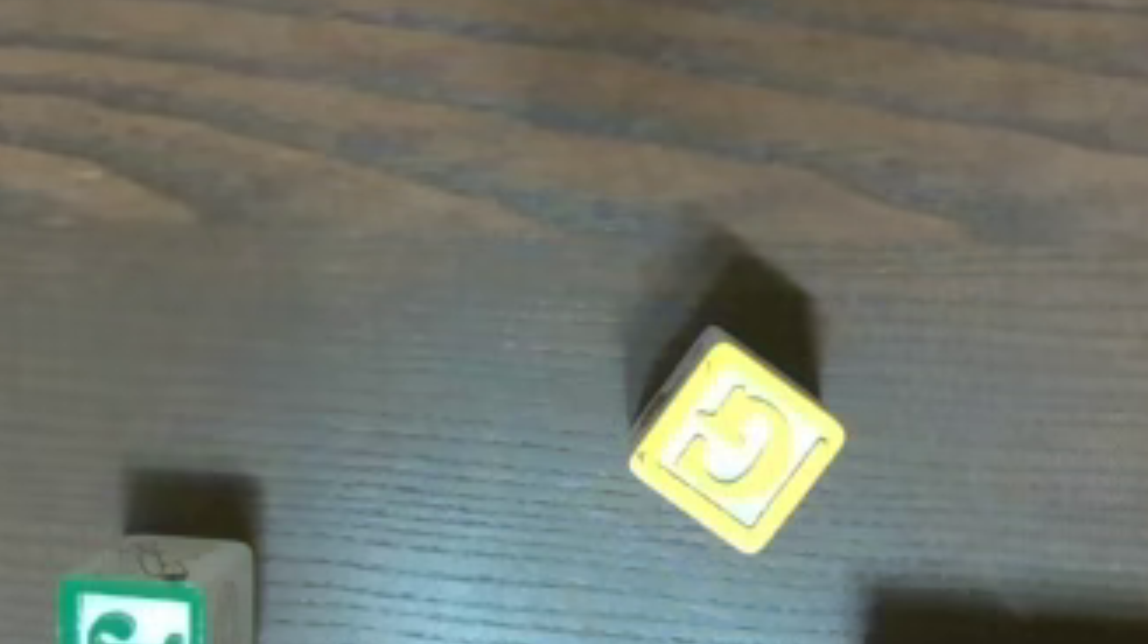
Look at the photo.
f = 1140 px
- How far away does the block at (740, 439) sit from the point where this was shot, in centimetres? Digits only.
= 21.2
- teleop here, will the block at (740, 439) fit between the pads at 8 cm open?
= Yes
